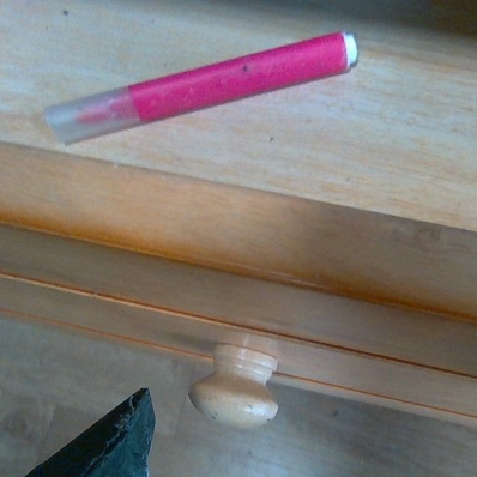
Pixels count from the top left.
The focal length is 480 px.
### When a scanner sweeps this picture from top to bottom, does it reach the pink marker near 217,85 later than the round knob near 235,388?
No

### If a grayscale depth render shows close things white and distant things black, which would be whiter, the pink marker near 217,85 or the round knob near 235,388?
The round knob

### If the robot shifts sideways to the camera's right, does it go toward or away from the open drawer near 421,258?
Toward

